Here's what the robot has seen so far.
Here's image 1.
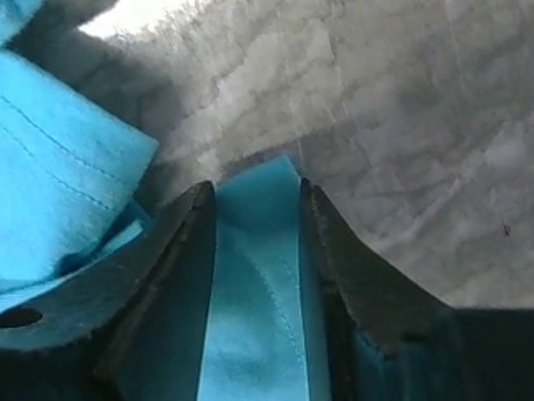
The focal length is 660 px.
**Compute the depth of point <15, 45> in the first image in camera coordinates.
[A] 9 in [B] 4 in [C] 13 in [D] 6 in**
[D] 6 in

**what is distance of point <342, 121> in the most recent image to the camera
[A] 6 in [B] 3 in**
[A] 6 in

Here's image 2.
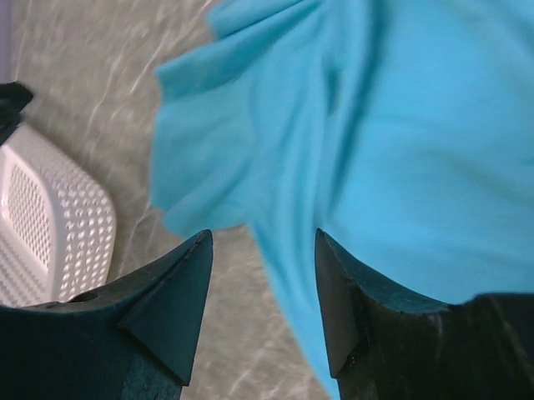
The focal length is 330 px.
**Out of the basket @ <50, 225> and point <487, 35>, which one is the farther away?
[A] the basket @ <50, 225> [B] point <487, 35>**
[A] the basket @ <50, 225>

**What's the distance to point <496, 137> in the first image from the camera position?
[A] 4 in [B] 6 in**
[B] 6 in

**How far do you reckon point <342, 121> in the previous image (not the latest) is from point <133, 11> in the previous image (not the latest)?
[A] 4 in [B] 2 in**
[B] 2 in

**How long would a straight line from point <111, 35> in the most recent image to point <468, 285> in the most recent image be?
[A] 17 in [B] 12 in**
[A] 17 in

